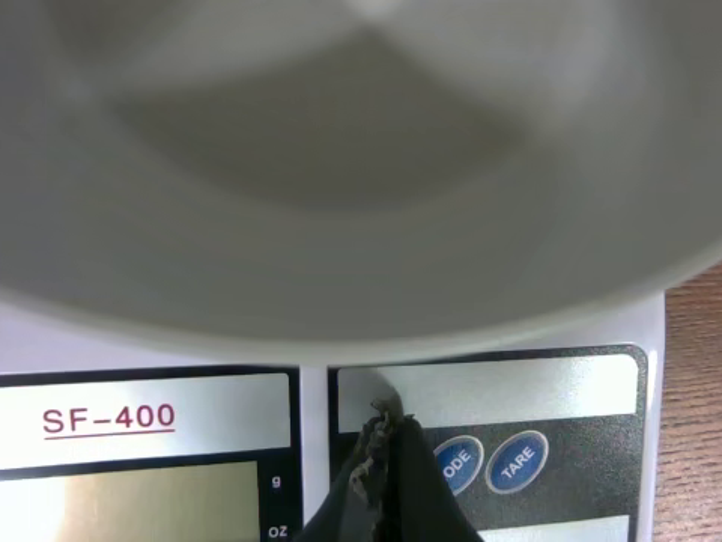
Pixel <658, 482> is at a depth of twelve centimetres.
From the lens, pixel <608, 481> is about ten centimetres away.
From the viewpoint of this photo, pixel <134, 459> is ten centimetres away.
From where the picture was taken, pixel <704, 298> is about thirteen centimetres away.
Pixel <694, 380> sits thirteen centimetres from the camera.
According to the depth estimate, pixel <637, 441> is ten centimetres from the camera.
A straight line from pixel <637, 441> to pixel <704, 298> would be five centimetres long.
